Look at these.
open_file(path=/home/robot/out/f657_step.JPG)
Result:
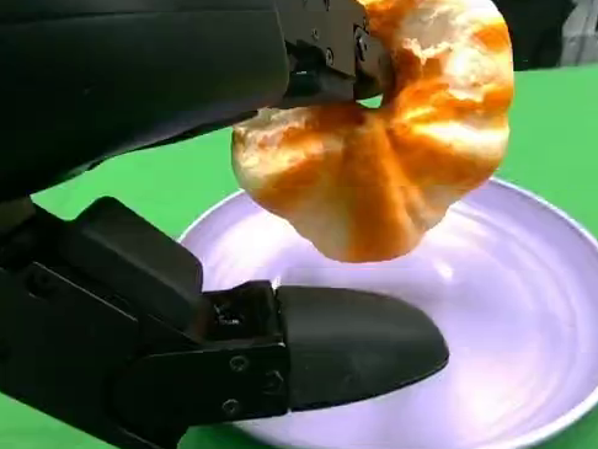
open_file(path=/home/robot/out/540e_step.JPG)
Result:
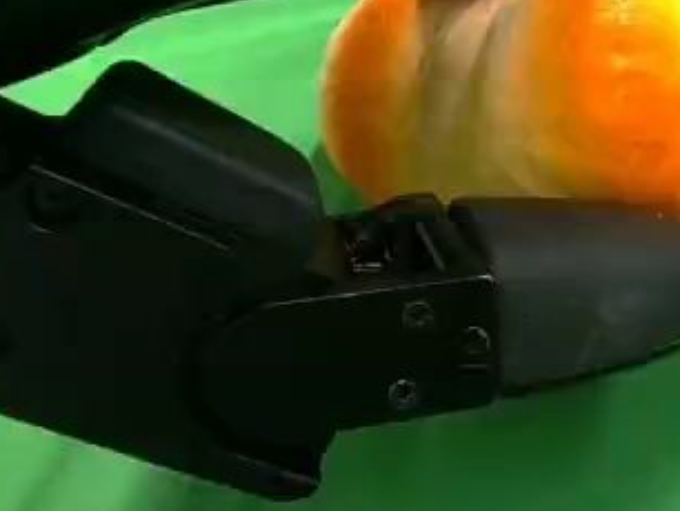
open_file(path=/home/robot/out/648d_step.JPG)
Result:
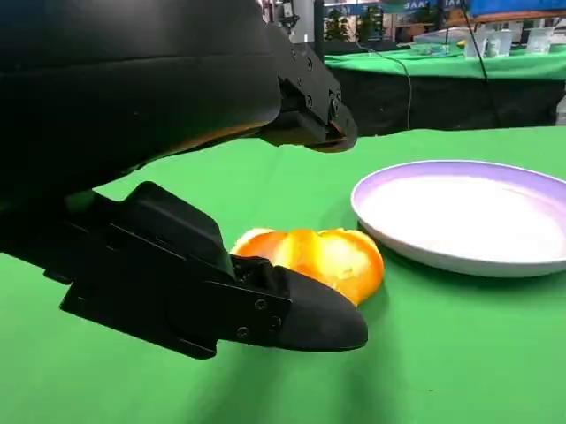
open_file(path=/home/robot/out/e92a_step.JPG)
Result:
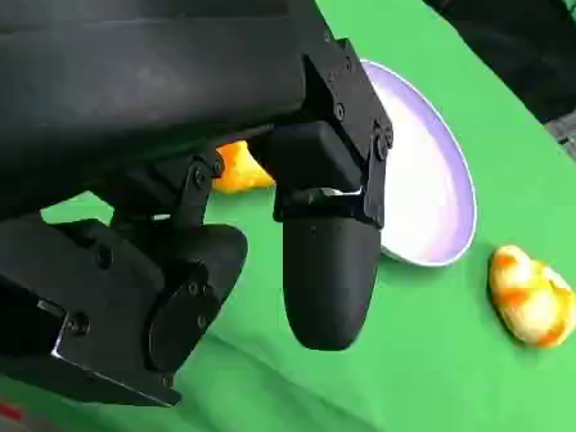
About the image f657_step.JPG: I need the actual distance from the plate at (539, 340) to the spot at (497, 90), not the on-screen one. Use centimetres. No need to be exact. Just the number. 11
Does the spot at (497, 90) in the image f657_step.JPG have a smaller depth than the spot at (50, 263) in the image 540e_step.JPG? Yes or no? no
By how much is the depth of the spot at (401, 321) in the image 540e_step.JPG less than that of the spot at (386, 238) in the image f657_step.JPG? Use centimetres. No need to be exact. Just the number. 9
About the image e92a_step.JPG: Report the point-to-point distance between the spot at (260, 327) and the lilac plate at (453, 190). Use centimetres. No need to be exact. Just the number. 27
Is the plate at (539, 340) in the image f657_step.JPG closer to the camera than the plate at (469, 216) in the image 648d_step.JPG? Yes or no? yes
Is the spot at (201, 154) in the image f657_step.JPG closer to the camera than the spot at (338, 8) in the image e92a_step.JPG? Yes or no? yes
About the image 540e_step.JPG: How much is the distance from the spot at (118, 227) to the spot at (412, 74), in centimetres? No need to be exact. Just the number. 7
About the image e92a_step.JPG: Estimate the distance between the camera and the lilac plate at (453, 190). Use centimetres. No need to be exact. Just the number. 48
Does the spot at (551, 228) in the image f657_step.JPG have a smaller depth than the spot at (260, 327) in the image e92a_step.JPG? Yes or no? yes
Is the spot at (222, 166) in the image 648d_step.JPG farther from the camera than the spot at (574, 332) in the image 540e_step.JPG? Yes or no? yes
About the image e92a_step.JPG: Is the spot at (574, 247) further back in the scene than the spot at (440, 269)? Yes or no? yes
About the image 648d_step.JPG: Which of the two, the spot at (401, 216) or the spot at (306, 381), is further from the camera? spot at (401, 216)
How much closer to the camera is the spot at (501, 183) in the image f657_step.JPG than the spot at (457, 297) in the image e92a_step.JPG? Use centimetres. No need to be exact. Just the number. 17
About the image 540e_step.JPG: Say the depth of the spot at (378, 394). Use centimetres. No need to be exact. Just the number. 9
